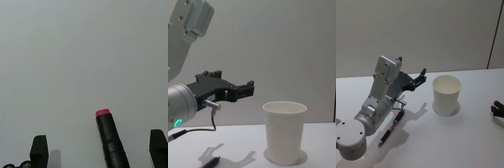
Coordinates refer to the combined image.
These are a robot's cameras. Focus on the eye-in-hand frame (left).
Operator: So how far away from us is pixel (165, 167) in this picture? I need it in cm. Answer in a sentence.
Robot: In this image, the depth of pixel (165, 167) is roughly 14.8 centimetres.
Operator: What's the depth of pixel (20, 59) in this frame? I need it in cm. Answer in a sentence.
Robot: From where the picture was taken, pixel (20, 59) is about 25.8 centimetres away.
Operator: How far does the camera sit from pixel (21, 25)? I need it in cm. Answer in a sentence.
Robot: Pixel (21, 25) sits 29.0 centimetres from the camera.
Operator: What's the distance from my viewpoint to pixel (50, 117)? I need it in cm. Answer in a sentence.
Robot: The distance between the lens and pixel (50, 117) is 22.7 centimetres.
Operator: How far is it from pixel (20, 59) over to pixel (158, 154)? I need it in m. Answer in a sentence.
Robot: The 3D distance between pixel (20, 59) and pixel (158, 154) comes to 0.165 metres.
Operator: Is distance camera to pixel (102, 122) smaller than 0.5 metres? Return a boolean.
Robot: True
